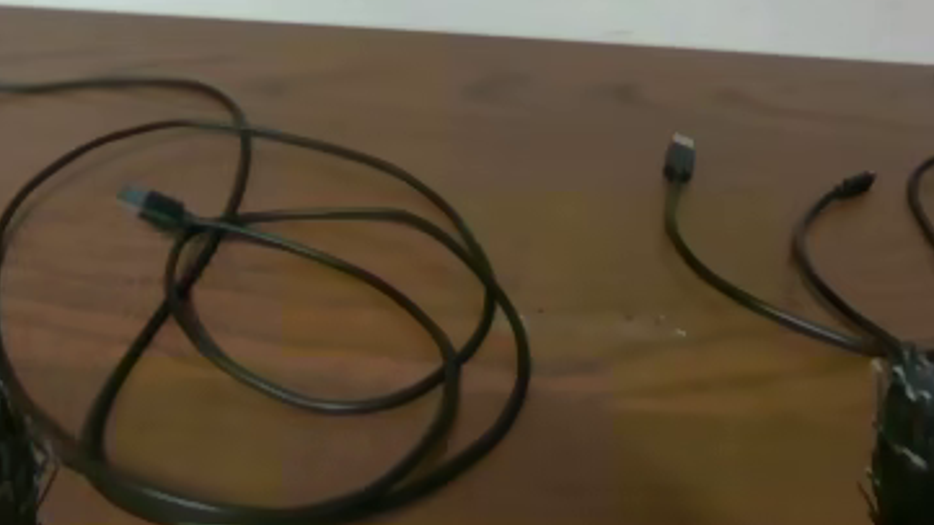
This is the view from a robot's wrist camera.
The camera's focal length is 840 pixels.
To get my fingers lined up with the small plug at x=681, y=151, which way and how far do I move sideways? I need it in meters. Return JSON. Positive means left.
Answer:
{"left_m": -0.133}
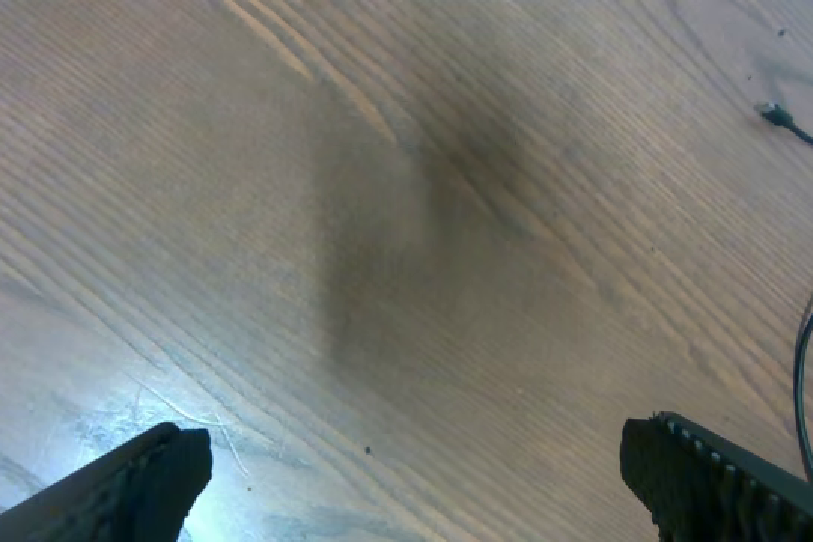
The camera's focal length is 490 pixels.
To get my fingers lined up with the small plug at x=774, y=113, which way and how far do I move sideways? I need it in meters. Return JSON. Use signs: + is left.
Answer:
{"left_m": -0.282}
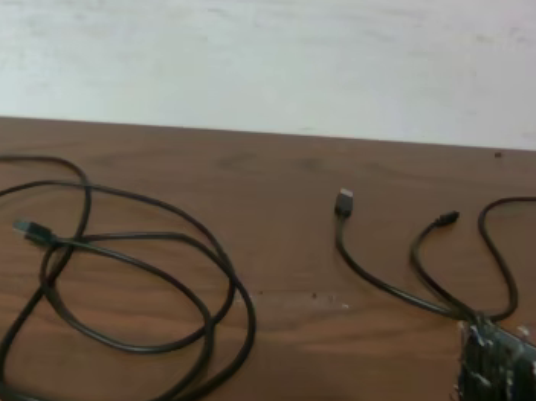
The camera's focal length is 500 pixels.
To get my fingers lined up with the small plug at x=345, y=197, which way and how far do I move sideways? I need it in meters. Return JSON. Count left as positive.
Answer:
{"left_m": -0.134}
